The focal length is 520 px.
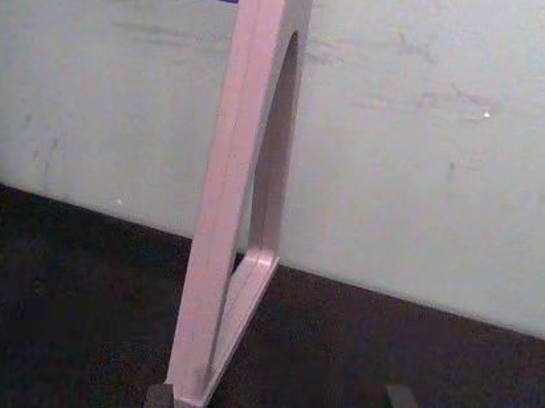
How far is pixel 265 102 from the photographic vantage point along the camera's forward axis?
9.56 inches

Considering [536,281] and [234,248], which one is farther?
[536,281]

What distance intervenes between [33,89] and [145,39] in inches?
4.51

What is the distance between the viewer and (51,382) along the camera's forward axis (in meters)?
0.283

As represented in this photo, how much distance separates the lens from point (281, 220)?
379 mm

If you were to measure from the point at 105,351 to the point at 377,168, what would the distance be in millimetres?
223

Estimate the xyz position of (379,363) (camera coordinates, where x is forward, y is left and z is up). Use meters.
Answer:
(0.336, -0.070, -0.104)

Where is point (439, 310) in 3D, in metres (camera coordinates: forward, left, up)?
(0.398, -0.127, -0.082)

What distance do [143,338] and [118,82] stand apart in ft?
0.669

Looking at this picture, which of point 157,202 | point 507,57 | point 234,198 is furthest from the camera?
point 157,202

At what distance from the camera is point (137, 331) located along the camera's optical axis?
1.079ft

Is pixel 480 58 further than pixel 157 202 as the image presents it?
No

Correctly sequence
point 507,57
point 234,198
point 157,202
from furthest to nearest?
point 157,202, point 507,57, point 234,198

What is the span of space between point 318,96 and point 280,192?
0.073 metres

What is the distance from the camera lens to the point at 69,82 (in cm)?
42.2

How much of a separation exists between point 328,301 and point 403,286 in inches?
2.59

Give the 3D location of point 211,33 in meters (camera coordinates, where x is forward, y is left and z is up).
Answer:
(0.379, 0.044, 0.122)

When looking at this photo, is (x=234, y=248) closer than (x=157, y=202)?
Yes

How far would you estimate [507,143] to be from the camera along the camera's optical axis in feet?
1.157

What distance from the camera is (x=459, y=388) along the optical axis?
1.075ft

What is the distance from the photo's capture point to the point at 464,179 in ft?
1.208

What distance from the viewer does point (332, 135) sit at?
1.246 feet

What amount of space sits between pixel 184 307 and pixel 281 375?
0.085 meters
